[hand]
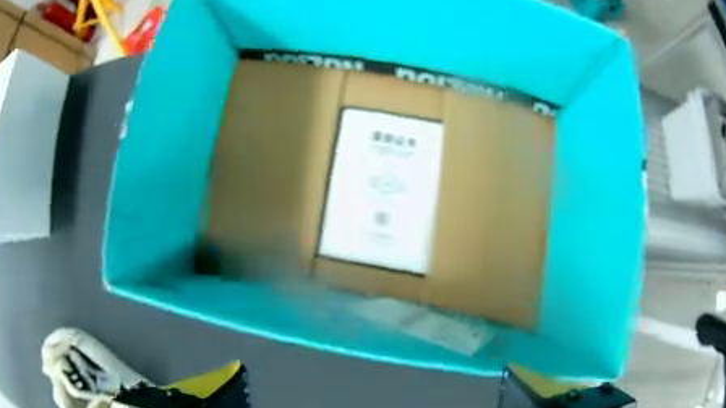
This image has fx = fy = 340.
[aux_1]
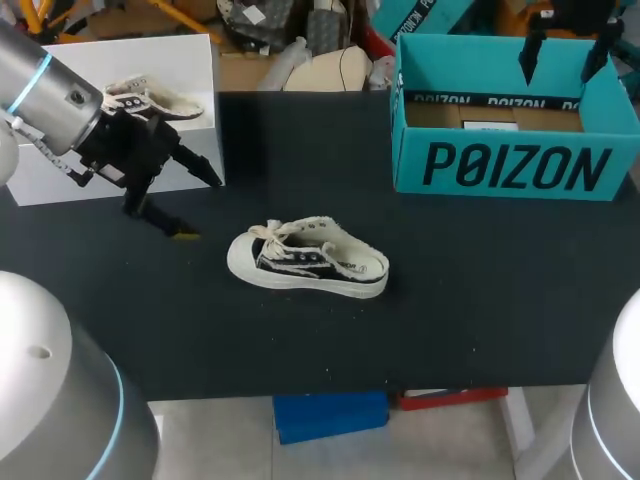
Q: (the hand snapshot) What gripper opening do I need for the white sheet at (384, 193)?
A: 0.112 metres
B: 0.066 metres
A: A: 0.112 metres
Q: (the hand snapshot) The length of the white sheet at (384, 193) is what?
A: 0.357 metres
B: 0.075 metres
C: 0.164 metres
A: C: 0.164 metres
